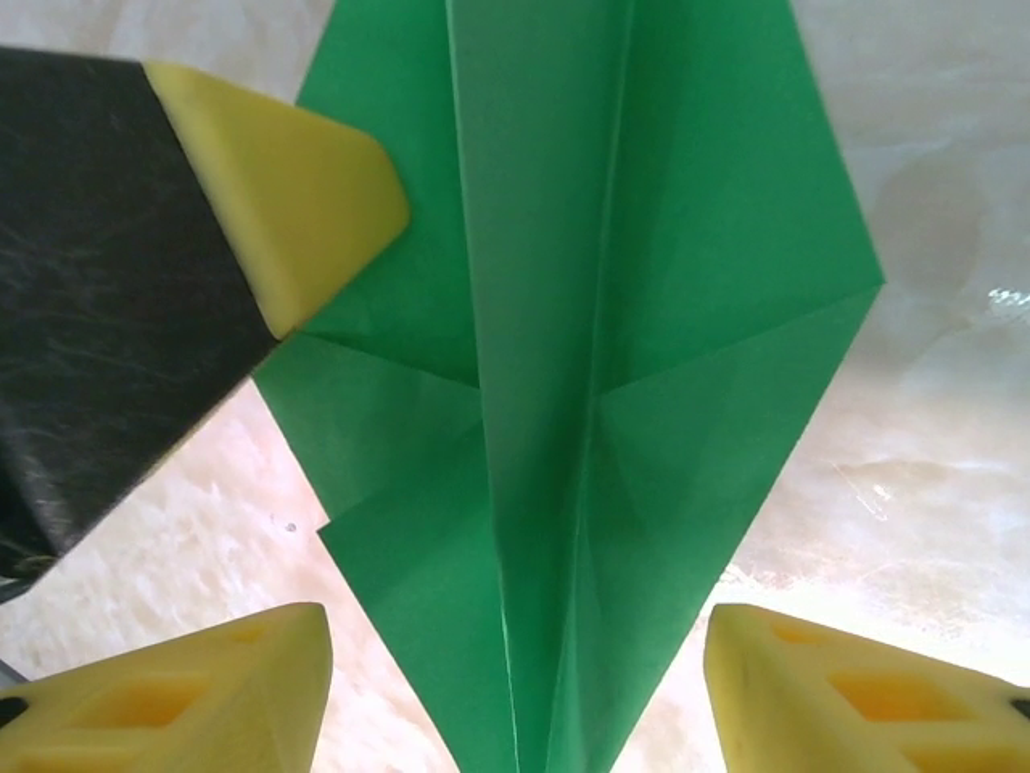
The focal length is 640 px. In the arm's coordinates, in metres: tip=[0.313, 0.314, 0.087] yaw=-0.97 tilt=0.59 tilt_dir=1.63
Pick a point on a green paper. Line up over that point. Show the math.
Green paper: at (660, 355)
Going straight down, the gripper lands at: (672, 489)
Gap right in the picture: about 0.007 m
Gap up in the picture: about 0.037 m
Picture right, in the arm's axes = (cos(yaw), sin(yaw)) = (cos(-0.97), sin(-0.97)) = (0.565, -0.825)
Picture up, in the arm's axes = (-sin(yaw), cos(yaw)) = (0.825, 0.565)
Move = gap right * picture right + gap up * picture up = 0.007 * (0.565, -0.825) + 0.037 * (0.825, 0.565) = (0.034, 0.015) m
Goal = tip + move = (0.313, 0.314) + (0.034, 0.015) = (0.347, 0.329) m
Distance to move = sqrt(0.034^2 + 0.015^2) = 0.037 m
Lined up before the move (within 0.02 m)? 0.037 >= 0.02, so no
